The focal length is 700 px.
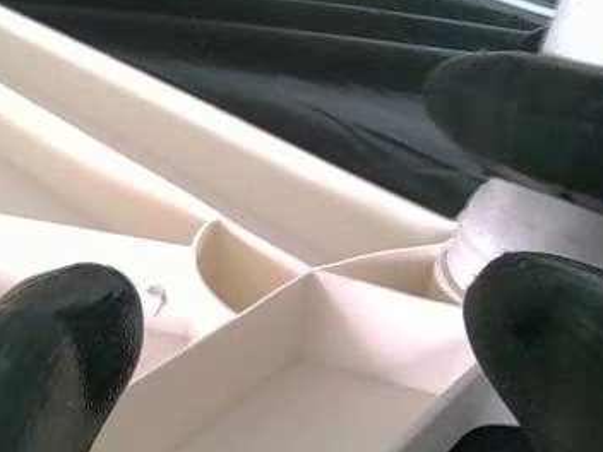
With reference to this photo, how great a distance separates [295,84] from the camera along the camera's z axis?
14.46 inches

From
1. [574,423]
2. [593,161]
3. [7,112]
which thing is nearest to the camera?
[574,423]

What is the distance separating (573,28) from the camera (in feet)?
0.525

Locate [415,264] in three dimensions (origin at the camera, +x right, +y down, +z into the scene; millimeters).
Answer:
(32, 11, 194)

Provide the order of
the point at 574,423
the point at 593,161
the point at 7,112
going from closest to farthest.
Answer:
the point at 574,423, the point at 593,161, the point at 7,112

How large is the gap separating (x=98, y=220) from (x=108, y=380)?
148mm

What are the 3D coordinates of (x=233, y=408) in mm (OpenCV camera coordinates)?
(-17, 47, 174)

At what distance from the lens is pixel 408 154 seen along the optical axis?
31.1 centimetres

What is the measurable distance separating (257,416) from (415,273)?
0.060m

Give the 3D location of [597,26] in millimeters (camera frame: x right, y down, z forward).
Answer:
(64, -43, 155)

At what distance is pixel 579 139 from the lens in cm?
15.4

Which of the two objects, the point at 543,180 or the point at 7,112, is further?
the point at 7,112

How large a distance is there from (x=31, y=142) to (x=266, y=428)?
5.45 inches

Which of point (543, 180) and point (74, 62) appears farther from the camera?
point (74, 62)

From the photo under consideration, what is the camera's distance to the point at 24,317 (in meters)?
0.071

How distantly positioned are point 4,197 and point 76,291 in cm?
16.9

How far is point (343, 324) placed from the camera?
18.4 cm

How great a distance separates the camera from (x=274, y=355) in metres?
0.181

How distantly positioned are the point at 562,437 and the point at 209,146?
7.23 inches

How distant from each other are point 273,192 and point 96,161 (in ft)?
0.195

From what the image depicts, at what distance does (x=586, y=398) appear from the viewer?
0.250ft

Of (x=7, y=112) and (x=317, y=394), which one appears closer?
(x=317, y=394)

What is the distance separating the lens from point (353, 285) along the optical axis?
0.179 meters
